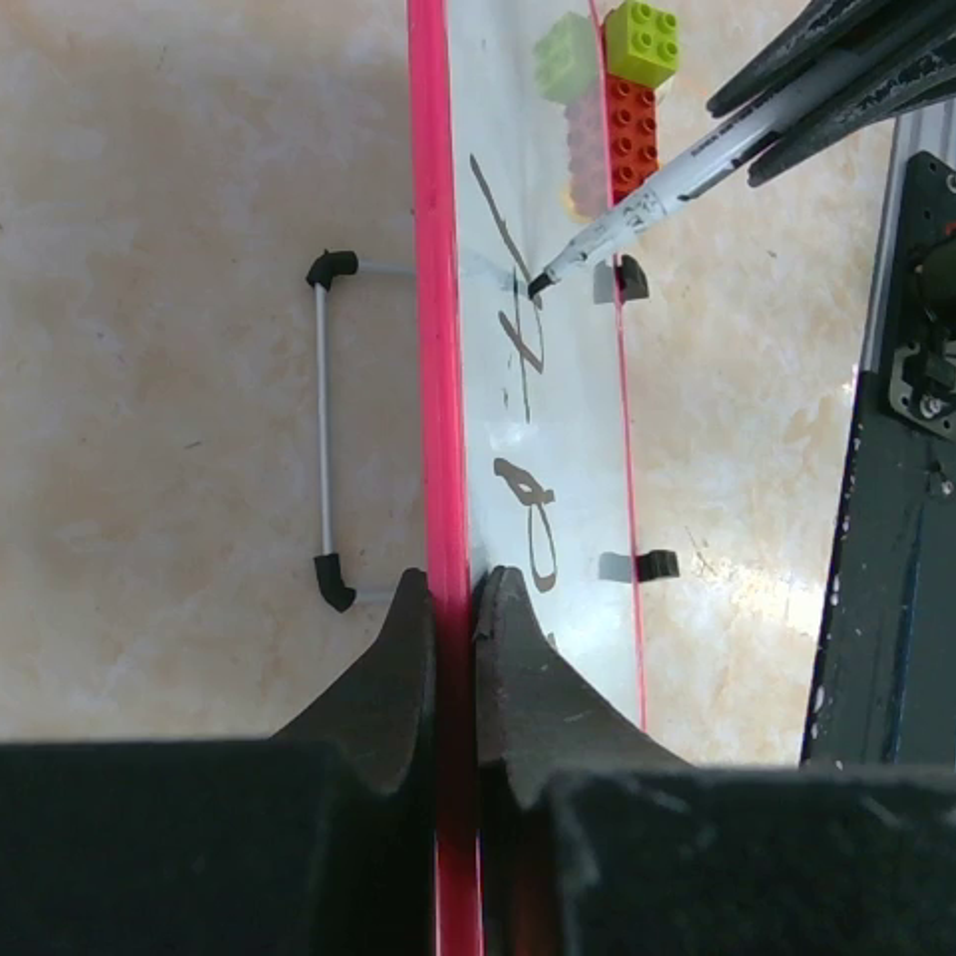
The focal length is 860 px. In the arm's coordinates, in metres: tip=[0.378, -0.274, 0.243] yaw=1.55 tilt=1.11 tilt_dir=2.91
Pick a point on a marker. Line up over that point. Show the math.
Marker: pixel (747, 130)
Spot straight below the gripper: (247, 626)
Offset right in the image ≈ 0.057 m
Offset up in the image ≈ 0.096 m
Image right, in the arm's axes = (cos(yaw), sin(yaw)) = (cos(1.55), sin(1.55)) = (0.021, 1.000)
Image up, in the arm's axes = (-sin(yaw), cos(yaw)) = (-1.000, 0.021)
Move = offset right × image right + offset up × image up = 0.057 × (0.021, 1.000) + 0.096 × (-1.000, 0.021) = (-0.095, 0.059) m
New position = tip + move = (0.378, -0.274) + (-0.095, 0.059) = (0.283, -0.215) m
Length of the move = √((-0.095)² + 0.059²) = 0.112 m
Lined up before moving (within 0.02 m)? 0.112 ≥ 0.02, so no
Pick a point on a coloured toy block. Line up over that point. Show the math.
Coloured toy block: pixel (642, 44)
Spot straight below the gripper: (247, 626)
Offset right in the image ≈ 0.163 m
Offset up in the image ≈ 0.281 m
Image right, in the arm's axes = (cos(yaw), sin(yaw)) = (cos(1.55), sin(1.55)) = (0.021, 1.000)
Image up, in the arm's axes = (-sin(yaw), cos(yaw)) = (-1.000, 0.021)
Move = offset right × image right + offset up × image up = 0.163 × (0.021, 1.000) + 0.281 × (-1.000, 0.021) = (-0.278, 0.169) m
New position = tip + move = (0.378, -0.274) + (-0.278, 0.169) = (0.100, -0.105) m
Length of the move = √((-0.278)² + 0.169²) = 0.325 m
Lined up before moving (within 0.02 m)? 0.325 ≥ 0.02, so no
